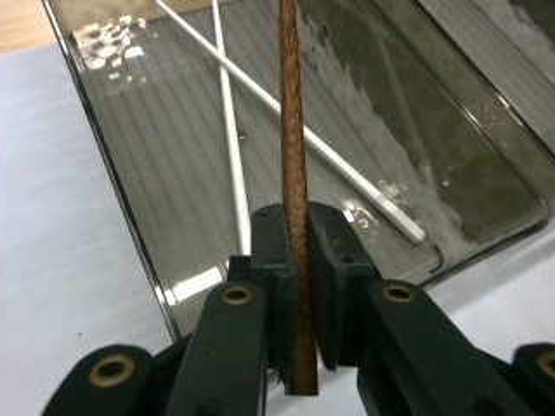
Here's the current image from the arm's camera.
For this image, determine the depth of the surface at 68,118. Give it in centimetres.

about 23.1 centimetres

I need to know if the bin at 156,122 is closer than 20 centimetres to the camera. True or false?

false

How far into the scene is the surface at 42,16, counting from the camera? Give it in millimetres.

about 266 millimetres

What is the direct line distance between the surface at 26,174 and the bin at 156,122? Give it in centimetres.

about 8.1 centimetres

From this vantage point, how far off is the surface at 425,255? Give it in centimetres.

about 22.2 centimetres

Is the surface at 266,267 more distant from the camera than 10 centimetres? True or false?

false

